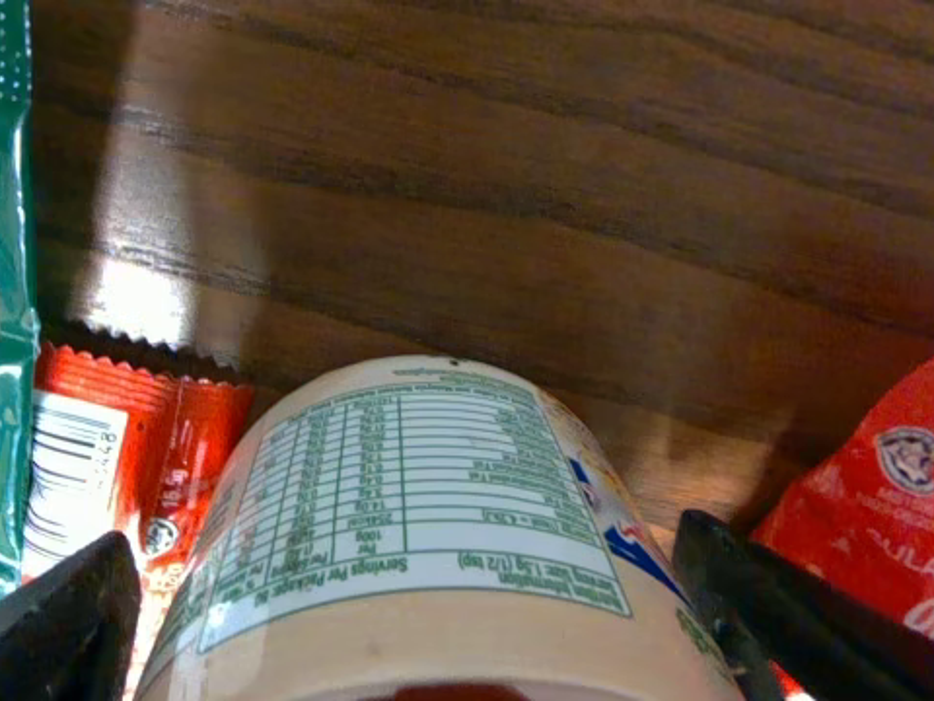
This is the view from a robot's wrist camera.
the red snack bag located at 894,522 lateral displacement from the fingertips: 6.6 cm right
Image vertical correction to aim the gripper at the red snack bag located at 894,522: up
